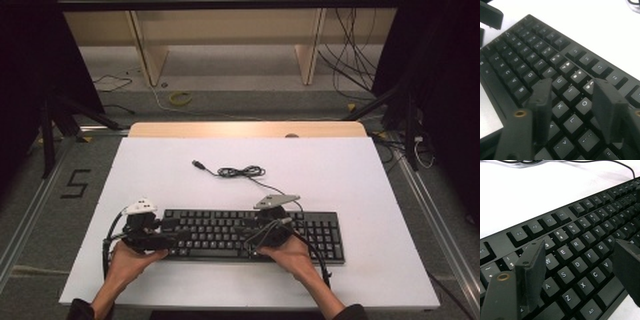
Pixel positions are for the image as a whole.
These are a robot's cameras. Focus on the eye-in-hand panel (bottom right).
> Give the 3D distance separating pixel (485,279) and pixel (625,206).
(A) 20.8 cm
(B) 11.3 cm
A
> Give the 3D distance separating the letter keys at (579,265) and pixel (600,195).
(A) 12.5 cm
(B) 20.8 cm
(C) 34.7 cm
A
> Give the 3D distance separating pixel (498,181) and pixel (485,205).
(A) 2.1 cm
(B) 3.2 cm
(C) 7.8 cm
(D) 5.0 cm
D
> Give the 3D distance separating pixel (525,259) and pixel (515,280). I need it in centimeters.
1.3 cm
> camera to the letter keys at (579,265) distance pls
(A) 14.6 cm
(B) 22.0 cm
A
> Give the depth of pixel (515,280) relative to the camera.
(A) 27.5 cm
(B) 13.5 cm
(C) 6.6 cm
C
